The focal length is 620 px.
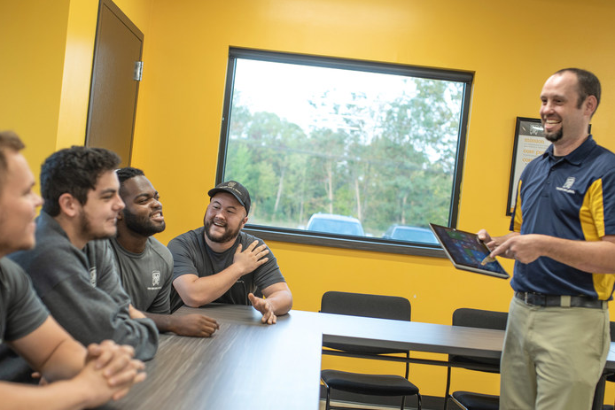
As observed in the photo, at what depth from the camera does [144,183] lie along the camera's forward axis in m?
2.67

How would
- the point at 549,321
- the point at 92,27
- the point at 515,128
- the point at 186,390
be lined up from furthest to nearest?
the point at 515,128, the point at 92,27, the point at 549,321, the point at 186,390

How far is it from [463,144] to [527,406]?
2.62 metres

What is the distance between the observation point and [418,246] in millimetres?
4637

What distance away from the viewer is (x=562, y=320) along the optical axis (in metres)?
2.31

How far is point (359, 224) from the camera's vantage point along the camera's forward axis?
186 inches

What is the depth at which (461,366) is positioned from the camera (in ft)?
10.5

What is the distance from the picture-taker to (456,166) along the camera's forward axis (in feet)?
15.5

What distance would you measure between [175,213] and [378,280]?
159 cm

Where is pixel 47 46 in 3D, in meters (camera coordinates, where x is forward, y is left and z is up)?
(3.01, 1.25, 0.76)

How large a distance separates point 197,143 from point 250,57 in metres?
0.76

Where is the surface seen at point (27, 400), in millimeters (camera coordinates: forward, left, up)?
(1138, 523, -365)

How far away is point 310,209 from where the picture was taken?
474cm

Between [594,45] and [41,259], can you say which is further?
[594,45]

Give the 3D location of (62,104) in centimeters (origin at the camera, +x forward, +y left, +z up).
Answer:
(304, 120, 49)

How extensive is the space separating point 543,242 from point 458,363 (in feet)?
4.06

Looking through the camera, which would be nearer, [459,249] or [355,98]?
[459,249]

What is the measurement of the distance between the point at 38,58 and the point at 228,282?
142cm

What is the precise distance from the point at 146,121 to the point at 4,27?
66.6 inches

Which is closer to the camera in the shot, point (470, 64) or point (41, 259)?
point (41, 259)

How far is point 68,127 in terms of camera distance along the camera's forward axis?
10.4 ft

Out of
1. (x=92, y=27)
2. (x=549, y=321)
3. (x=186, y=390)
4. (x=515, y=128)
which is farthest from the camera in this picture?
(x=515, y=128)

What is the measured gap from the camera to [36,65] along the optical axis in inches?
118
